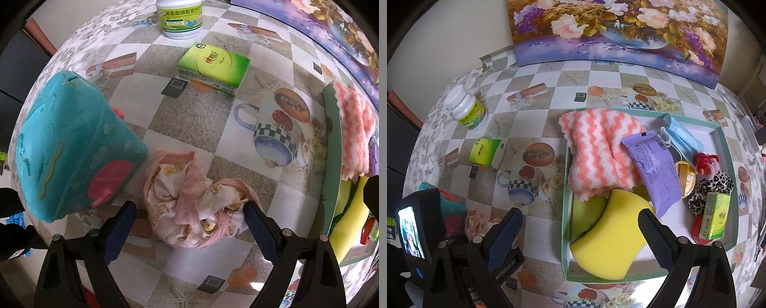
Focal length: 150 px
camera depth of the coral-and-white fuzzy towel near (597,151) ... 16.1 cm
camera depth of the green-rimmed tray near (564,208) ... 16.3 cm
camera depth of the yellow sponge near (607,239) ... 13.0 cm
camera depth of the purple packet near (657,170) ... 14.8 cm
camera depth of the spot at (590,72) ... 27.5 cm
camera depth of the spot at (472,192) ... 20.8 cm
